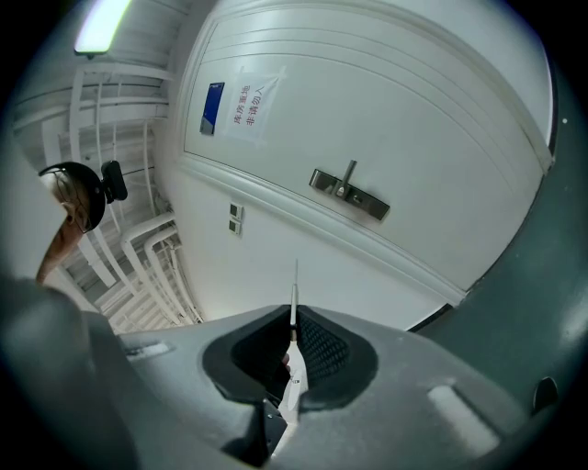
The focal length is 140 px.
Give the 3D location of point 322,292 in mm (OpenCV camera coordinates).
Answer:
(169, 358, 816)

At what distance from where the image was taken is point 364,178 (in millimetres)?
473

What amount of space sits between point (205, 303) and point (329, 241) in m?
2.187

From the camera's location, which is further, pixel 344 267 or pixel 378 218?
pixel 344 267

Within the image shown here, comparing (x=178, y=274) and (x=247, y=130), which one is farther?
(x=178, y=274)

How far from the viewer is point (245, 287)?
1095 mm

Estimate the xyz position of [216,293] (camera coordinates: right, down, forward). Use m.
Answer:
(-0.901, 0.675, 1.406)

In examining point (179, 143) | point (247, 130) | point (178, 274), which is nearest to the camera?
point (247, 130)

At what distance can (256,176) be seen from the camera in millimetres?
619

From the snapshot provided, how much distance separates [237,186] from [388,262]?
32.33 inches

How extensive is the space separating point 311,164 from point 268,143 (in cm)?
21.2

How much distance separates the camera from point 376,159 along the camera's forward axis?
426 millimetres

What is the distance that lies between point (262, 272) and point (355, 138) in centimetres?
89.6

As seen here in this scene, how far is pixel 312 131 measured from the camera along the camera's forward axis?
1.487ft

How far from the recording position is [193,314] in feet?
6.558

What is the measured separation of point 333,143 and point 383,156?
0.626ft

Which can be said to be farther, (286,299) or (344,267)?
(286,299)

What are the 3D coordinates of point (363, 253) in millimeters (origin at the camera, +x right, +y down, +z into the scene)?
(314, 88, 596)

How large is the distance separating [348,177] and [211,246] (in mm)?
1044

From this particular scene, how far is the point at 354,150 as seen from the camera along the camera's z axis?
438 mm

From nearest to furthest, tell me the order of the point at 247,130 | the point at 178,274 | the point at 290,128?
the point at 290,128
the point at 247,130
the point at 178,274

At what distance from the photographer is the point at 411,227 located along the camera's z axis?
19.07 inches

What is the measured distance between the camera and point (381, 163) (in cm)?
42.6
